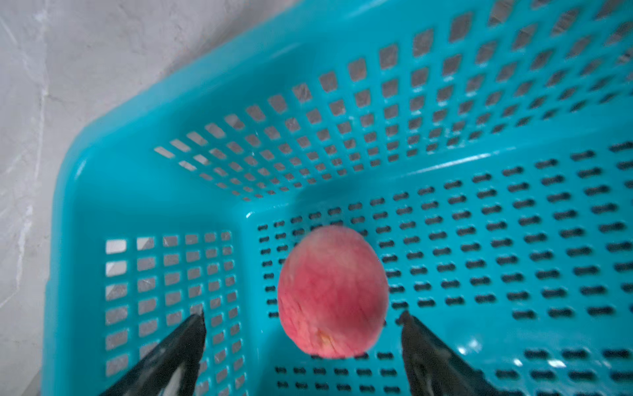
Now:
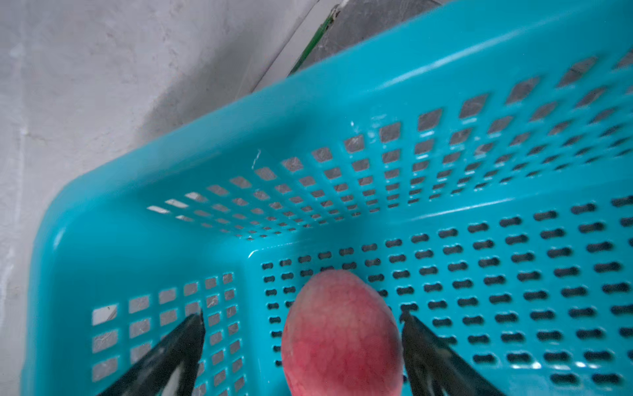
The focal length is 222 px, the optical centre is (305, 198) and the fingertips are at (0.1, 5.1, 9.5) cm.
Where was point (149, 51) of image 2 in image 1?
[156, 24]
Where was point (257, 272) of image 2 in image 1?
[253, 233]
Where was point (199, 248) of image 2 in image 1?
[200, 204]
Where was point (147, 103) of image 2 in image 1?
[154, 74]
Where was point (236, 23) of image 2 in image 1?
[237, 2]
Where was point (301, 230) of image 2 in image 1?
[293, 188]
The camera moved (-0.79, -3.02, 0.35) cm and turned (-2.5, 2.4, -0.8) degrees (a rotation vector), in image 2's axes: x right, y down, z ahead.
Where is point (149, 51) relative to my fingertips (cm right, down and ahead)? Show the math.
In image 1: (156, 24)
Lens distortion: small
With the camera's turn undone = (156, 24) rotated by (2.5, -2.4, 0.8) degrees = (139, 0)
Parallax in y = 0 − 51 = -51 px
Pixels from centre = 0 − 198 = -198 px
Depth = (focal length × move down − pixels from centre × move ahead) ÷ parallax = (222 × (-3.02) − (-198) × 0.35) ÷ (-51) = (-670.44 − (-69.3)) ÷ (-51) = -601.14 ÷ (-51) = 11.8 cm
Right of the camera ≈ -8.3 cm
Down from the camera ≈ -7.3 cm
Offset = (right, down, depth) − fingertips = (-8.3, -7.3, 11.8) − (0.1, 5.1, 9.5) = (-8.4, -12.4, 2.3) cm
Is that point where the fingertips would close? no
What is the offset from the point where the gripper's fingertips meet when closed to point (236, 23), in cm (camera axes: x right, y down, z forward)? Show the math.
In image 1: (237, 2)
Lens distortion: small
With the camera's turn undone = (237, 2) rotated by (2.5, -2.4, 0.8) degrees = (227, -20)
Parallax in y = -20 − 23 = -43 px
Pixels from centre = -20 − 198 = -218 px
Depth = (focal length × move down − pixels from centre × move ahead) ÷ parallax = (222 × (-3.02) − (-218) × 0.35) ÷ (-43) = (-670.44 − (-76.3)) ÷ (-43) = -594.14 ÷ (-43) = 13.8 cm
Right of the camera ≈ -4.2 cm
Down from the camera ≈ -10.2 cm
Offset = (right, down, depth) − fingertips = (-4.2, -10.2, 13.8) − (0.1, 5.1, 9.5) = (-4.3, -15.3, 4.3) cm
Is that point where the fingertips would close? no
